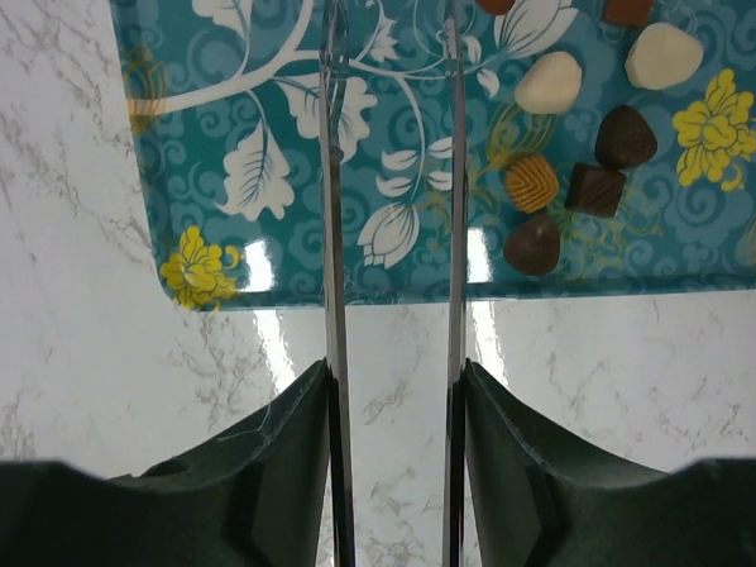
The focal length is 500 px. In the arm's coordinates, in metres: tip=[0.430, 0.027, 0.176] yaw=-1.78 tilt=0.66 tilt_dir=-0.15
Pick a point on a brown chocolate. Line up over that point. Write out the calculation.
Brown chocolate: at (597, 189)
Spot straight below the gripper: (409, 286)
Gap right in the picture ≈ 0.104 m
Gap up in the picture ≈ 0.056 m
Picture right, in the arm's axes = (cos(yaw), sin(yaw)) = (cos(-1.78), sin(-1.78)) = (-0.208, -0.978)
Picture up, in the arm's axes = (-sin(yaw), cos(yaw)) = (0.978, -0.208)
Move = gap right × picture right + gap up × picture up = 0.104 × (-0.208, -0.978) + 0.056 × (0.978, -0.208) = (0.033, -0.113) m
New position = tip + move = (0.430, 0.027) + (0.033, -0.113) = (0.463, -0.086) m
Length of the move = √(0.033² + (-0.113)²) = 0.118 m
Lined up already (within 0.02 m)? 0.118 ≥ 0.02, so no
